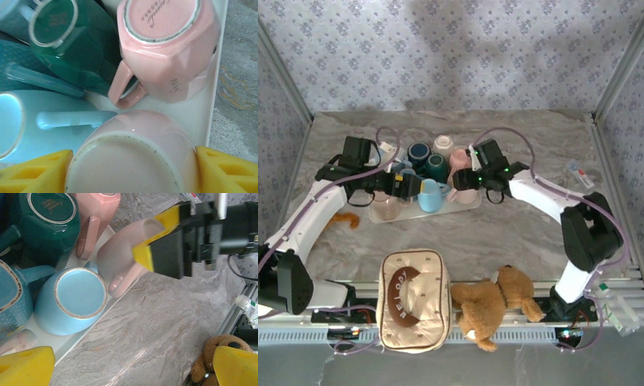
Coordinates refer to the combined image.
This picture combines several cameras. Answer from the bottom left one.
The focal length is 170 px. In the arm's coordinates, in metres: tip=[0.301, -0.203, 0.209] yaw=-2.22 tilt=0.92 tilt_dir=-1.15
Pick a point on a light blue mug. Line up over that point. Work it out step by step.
Light blue mug: at (73, 298)
Spot straight below the gripper: (67, 351)
Gap right in the image: about -0.018 m (as if seen from straight overhead; perspective puts the point's pixel right of the landing spot)
Gap up in the image: about 0.052 m
Image right, in the arm's axes = (cos(yaw), sin(yaw)) = (cos(-2.22), sin(-2.22)) = (-0.605, -0.797)
Image up, in the arm's axes = (-sin(yaw), cos(yaw)) = (0.797, -0.605)
Move = gap right * image right + gap up * image up = -0.018 * (-0.605, -0.797) + 0.052 * (0.797, -0.605) = (0.052, -0.017) m
Goal = tip + move = (0.301, -0.203) + (0.052, -0.017) = (0.353, -0.220) m
Distance to move = sqrt(0.052^2 + (-0.017)^2) = 0.055 m
Lined up before the move (within 0.02 m)? 0.055 >= 0.02, so no
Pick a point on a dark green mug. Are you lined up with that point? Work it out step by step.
Dark green mug: at (47, 214)
Spot straight below the gripper: (67, 351)
Gap right in the image: about -0.055 m
Gap up in the image: about 0.132 m
Image right, in the arm's axes = (cos(yaw), sin(yaw)) = (cos(-2.22), sin(-2.22)) = (-0.605, -0.797)
Image up, in the arm's axes = (-sin(yaw), cos(yaw)) = (0.797, -0.605)
Move = gap right * image right + gap up * image up = -0.055 * (-0.605, -0.797) + 0.132 * (0.797, -0.605) = (0.138, -0.036) m
Goal = tip + move = (0.301, -0.203) + (0.138, -0.036) = (0.439, -0.239) m
Distance to move = sqrt(0.138^2 + (-0.036)^2) = 0.143 m
Lined up (within 0.02 m)? 0.143 >= 0.02, so no
